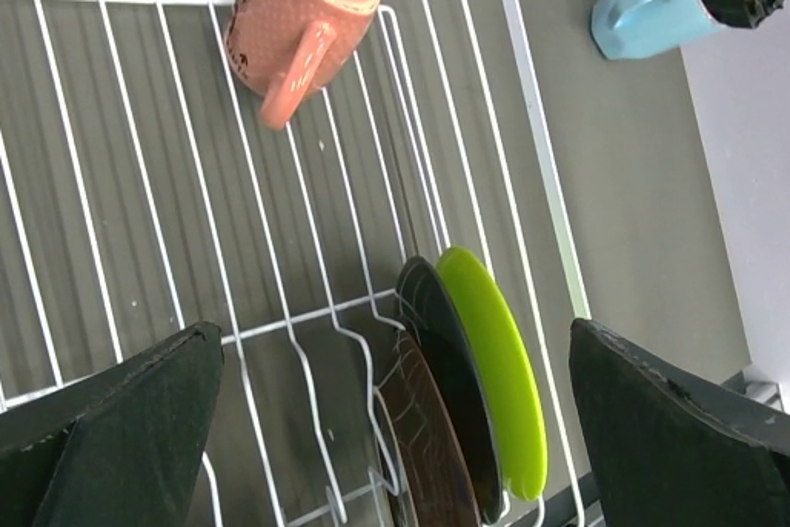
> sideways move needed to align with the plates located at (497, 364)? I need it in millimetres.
51 mm to the right
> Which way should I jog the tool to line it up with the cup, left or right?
left
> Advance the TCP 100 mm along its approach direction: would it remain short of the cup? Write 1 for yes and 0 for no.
1
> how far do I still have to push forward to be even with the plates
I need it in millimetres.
68 mm
